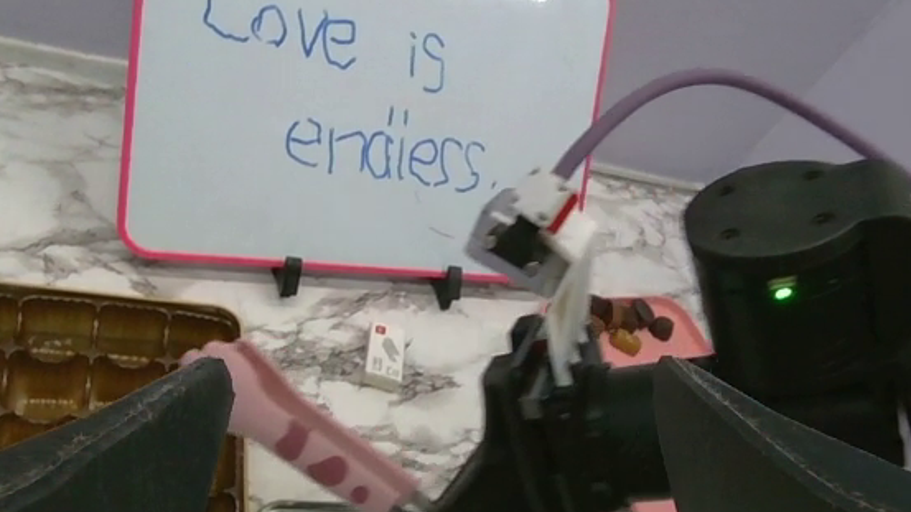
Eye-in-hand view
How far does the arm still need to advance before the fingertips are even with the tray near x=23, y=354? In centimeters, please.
~15.4 cm

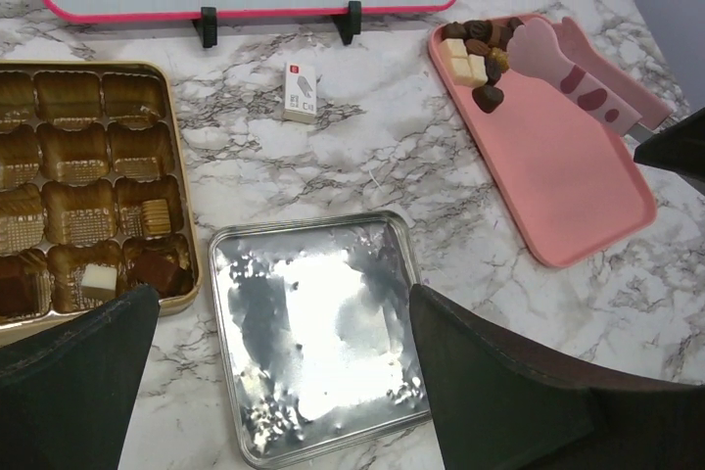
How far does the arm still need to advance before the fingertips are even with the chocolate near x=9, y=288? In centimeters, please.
~6.3 cm

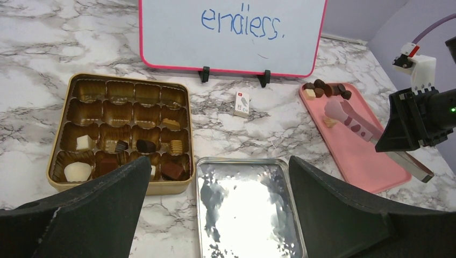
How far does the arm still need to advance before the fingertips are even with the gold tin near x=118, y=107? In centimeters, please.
~18.6 cm

